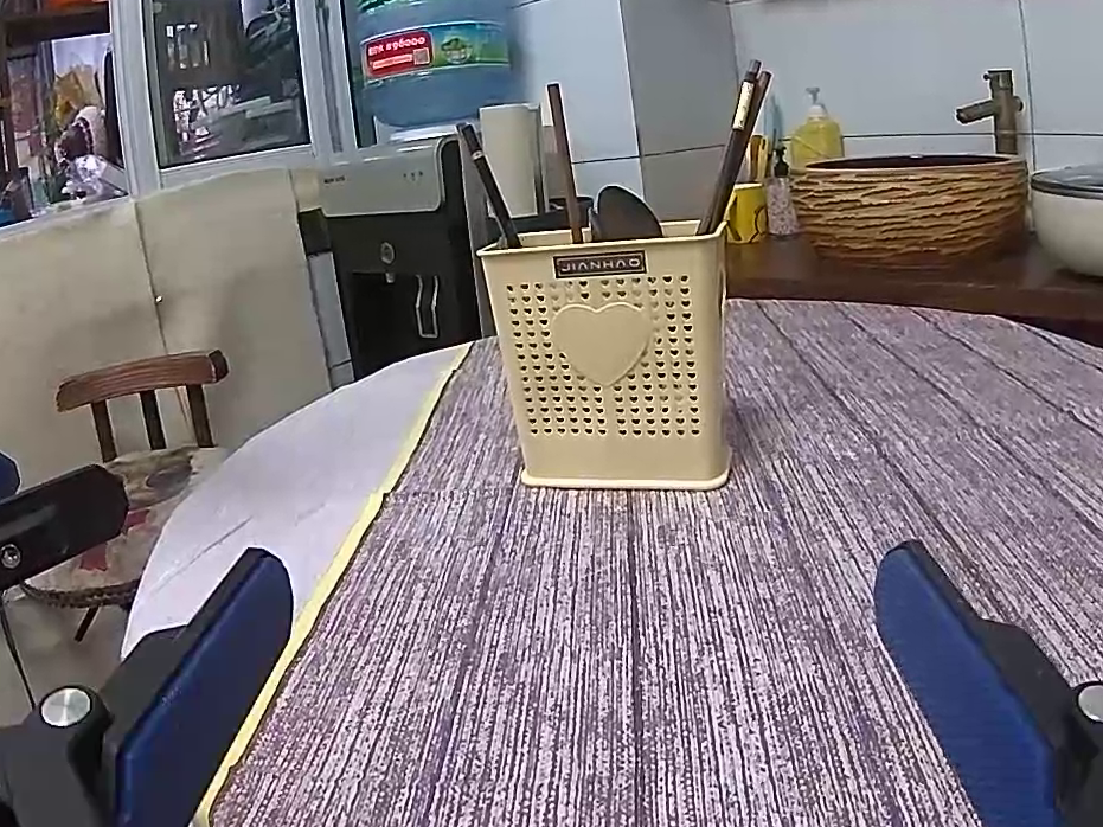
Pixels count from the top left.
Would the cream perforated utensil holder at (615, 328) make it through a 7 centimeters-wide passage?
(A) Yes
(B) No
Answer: (B) No
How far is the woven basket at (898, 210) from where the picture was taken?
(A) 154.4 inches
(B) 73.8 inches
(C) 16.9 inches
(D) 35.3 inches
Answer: (D) 35.3 inches
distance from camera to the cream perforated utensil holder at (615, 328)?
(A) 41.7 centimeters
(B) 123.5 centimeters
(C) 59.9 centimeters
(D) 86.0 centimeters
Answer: (A) 41.7 centimeters
